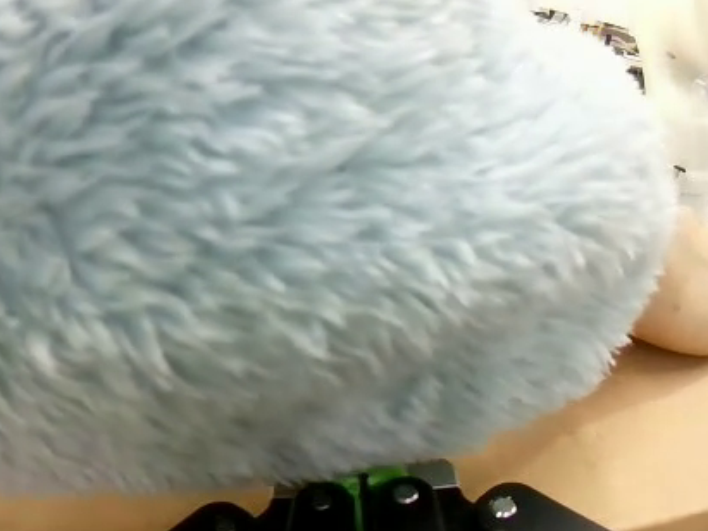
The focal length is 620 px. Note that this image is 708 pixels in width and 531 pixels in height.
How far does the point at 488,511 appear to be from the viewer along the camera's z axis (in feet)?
0.333

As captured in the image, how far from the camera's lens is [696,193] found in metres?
0.658

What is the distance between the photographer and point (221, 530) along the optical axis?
3.85 inches

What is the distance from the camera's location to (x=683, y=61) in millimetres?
632

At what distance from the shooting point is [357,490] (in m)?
0.112

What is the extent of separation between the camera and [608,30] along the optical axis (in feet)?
6.952

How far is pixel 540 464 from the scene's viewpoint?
160mm

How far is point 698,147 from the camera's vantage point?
25.03 inches

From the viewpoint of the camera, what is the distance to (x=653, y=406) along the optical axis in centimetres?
19.1

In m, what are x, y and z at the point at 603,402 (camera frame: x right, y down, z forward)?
(0.083, 0.045, 0.192)

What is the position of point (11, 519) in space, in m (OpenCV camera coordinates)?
(-0.078, 0.060, 0.121)

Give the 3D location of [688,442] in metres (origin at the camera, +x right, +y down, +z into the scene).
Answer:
(0.108, 0.057, 0.175)
